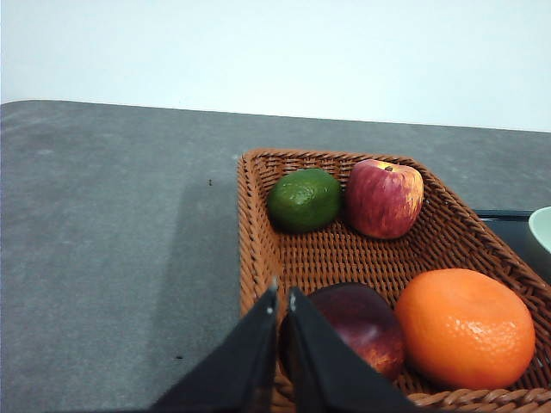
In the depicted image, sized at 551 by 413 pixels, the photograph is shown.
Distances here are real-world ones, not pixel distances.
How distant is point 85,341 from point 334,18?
59.4 centimetres

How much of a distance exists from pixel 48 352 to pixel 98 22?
0.548 m

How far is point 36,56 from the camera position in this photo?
2.074 feet

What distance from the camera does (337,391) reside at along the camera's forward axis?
0.073 meters

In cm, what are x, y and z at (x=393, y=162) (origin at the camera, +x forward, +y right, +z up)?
(42.1, 11.5, 4.7)

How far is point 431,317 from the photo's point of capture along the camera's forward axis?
222 millimetres

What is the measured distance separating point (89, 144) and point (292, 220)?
1.127 ft

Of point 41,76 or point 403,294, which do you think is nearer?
point 403,294

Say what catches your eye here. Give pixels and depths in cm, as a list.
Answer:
- dark red fruit [360, 325]: 20.3 cm
- red apple [384, 197]: 34.0 cm

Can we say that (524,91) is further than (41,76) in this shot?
Yes

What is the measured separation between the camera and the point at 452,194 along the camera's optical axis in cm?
36.0

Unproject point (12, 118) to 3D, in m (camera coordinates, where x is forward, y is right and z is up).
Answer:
(0.590, -0.412, 0.132)

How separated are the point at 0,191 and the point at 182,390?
17.26 inches

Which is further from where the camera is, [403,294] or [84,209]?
[84,209]

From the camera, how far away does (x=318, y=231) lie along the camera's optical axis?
14.95 inches

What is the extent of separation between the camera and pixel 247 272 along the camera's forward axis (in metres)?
0.235

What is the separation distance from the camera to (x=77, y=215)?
0.384m

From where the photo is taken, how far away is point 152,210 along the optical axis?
1.332ft
